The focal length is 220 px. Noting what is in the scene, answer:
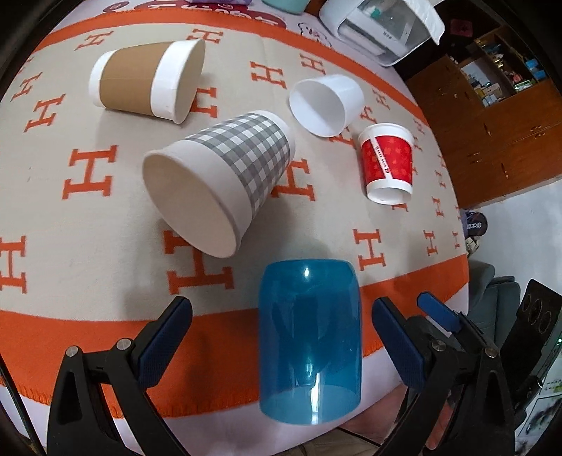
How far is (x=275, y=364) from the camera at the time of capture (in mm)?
109

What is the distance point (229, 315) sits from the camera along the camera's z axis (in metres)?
0.142

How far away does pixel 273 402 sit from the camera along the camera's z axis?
103mm

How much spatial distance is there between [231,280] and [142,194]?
0.090 meters

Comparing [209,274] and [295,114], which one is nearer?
[209,274]

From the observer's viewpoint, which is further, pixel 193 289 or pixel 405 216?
pixel 405 216

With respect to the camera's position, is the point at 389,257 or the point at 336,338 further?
the point at 389,257

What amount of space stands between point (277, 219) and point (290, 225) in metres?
0.013

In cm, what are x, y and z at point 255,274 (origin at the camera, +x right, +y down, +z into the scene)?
(-1.8, 2.7, 15.8)

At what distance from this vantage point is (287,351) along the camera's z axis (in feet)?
0.352

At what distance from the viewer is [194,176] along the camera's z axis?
0.265 feet

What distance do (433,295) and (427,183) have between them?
0.275 meters

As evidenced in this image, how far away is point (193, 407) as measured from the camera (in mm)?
112

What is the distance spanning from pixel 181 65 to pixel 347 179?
0.196 m

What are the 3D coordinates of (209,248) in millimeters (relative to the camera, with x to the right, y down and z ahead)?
(-44, 7, 130)

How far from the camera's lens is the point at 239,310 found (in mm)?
146

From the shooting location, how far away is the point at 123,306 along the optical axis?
11.0 centimetres

